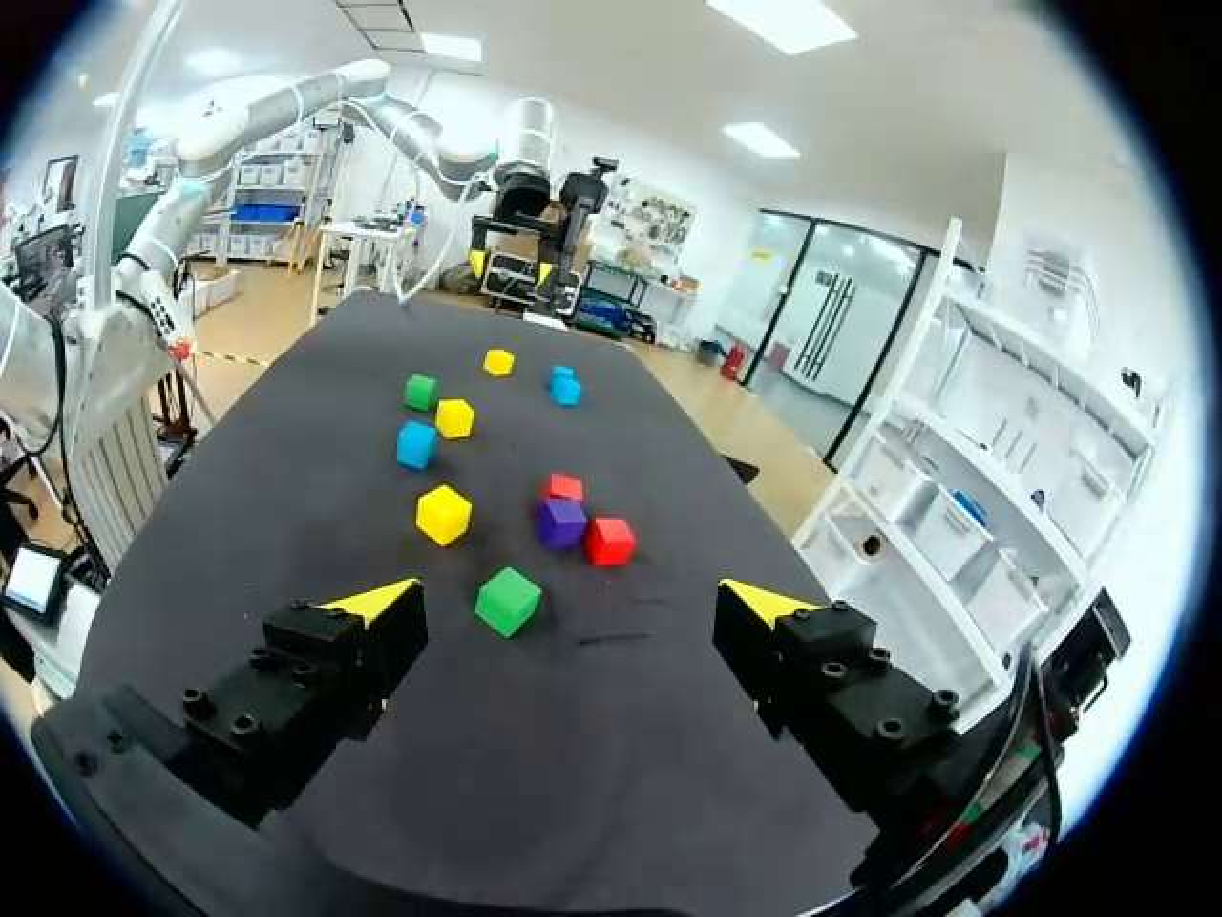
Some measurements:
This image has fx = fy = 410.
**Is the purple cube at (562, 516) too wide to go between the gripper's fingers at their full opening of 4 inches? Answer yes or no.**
No.

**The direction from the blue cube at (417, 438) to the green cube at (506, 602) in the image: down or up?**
Down.

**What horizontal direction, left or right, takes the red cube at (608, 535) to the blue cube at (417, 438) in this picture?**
Left.

